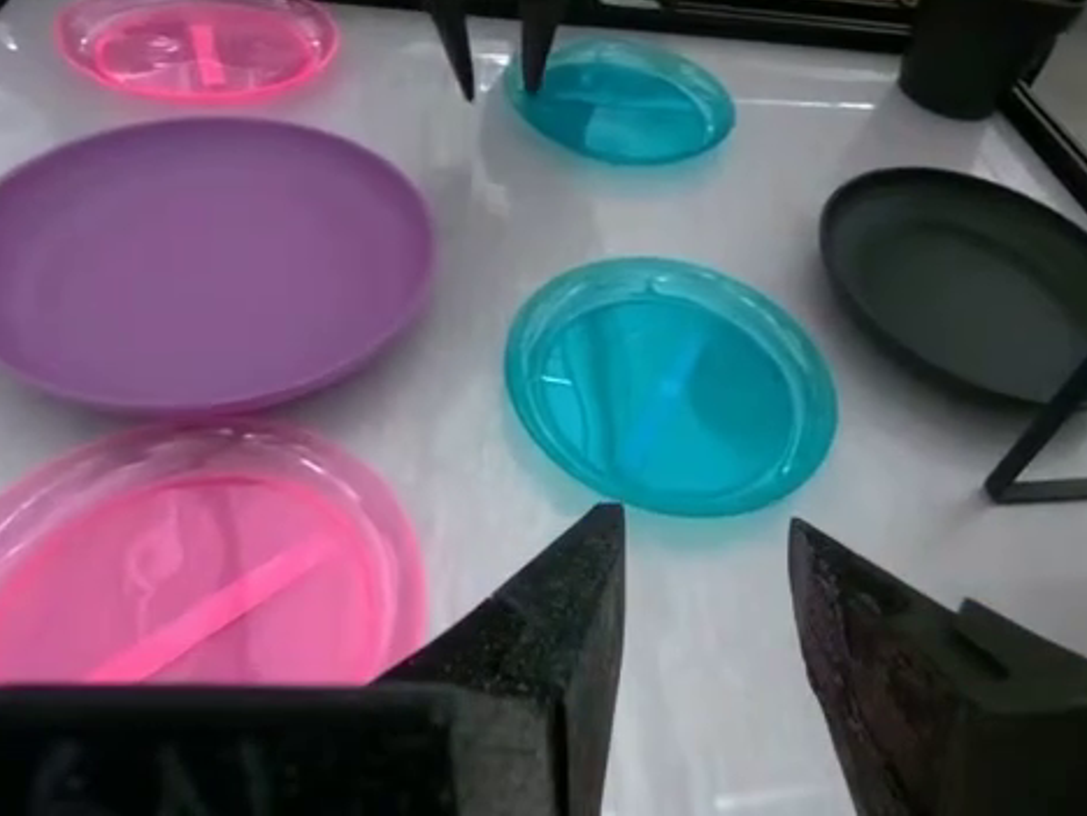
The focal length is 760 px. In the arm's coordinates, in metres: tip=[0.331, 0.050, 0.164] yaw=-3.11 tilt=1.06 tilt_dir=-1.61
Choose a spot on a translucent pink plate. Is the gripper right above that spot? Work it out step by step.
Translucent pink plate: at (193, 556)
Spot straight below the gripper: (596, 805)
Offset right in the image: about -0.147 m
Offset up in the image: about 0.074 m
Image right, in the arm's axes = (cos(yaw), sin(yaw)) = (cos(-3.11), sin(-3.11)) = (-1.000, -0.032)
Image up, in the arm's axes = (-sin(yaw), cos(yaw)) = (0.032, -1.000)
Move = offset right * image right + offset up * image up = -0.147 * (-1.000, -0.032) + 0.074 * (0.032, -1.000) = (0.149, -0.069) m
New position = tip + move = (0.331, 0.050) + (0.149, -0.069) = (0.480, -0.019) m
Distance to move = sqrt(0.149^2 + (-0.069)^2) = 0.164 m
Lined up (within 0.02 m)? 0.164 >= 0.02, so no
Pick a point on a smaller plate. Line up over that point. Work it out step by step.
Smaller plate: at (670, 382)
Spot straight below the gripper: (596, 805)
Offset right in the image: about 0.031 m
Offset up in the image: about 0.183 m
Image right, in the arm's axes = (cos(yaw), sin(yaw)) = (cos(-3.11), sin(-3.11)) = (-1.000, -0.032)
Image up, in the arm's axes = (-sin(yaw), cos(yaw)) = (0.032, -1.000)
Move = offset right * image right + offset up * image up = 0.031 * (-1.000, -0.032) + 0.183 * (0.032, -1.000) = (-0.025, -0.184) m
New position = tip + move = (0.331, 0.050) + (-0.025, -0.184) = (0.306, -0.134) m
Distance to move = sqrt((-0.025)^2 + (-0.184)^2) = 0.186 m
Lined up to begin with (within 0.02 m)? 0.186 >= 0.02, so no
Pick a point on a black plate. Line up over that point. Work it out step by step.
Black plate: at (983, 289)
Spot straight below the gripper: (596, 805)
Offset right in the image: about 0.222 m
Offset up in the image: about 0.279 m
Image right, in the arm's axes = (cos(yaw), sin(yaw)) = (cos(-3.11), sin(-3.11)) = (-1.000, -0.032)
Image up, in the arm's axes = (-sin(yaw), cos(yaw)) = (0.032, -1.000)
Move = offset right * image right + offset up * image up = 0.222 * (-1.000, -0.032) + 0.279 * (0.032, -1.000) = (-0.213, -0.286) m
New position = tip + move = (0.331, 0.050) + (-0.213, -0.286) = (0.118, -0.236) m
Distance to move = sqrt((-0.213)^2 + (-0.286)^2) = 0.357 m
Lined up to begin with (within 0.02 m)? 0.357 >= 0.02, so no
